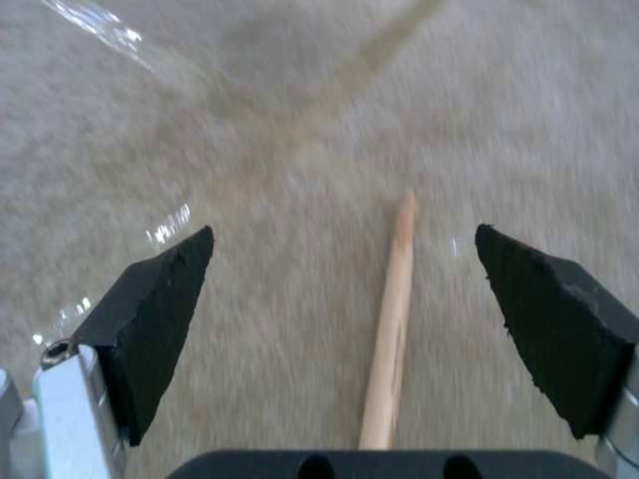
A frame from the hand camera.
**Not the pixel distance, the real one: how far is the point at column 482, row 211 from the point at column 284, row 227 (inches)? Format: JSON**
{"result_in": 6.0}

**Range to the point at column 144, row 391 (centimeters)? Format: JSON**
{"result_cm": 8.0}

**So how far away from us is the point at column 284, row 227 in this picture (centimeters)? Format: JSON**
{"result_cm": 21.9}

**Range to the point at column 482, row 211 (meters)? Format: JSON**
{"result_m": 0.250}

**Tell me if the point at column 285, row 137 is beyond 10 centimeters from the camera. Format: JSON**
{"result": true}

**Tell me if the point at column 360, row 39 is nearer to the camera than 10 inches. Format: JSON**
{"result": false}

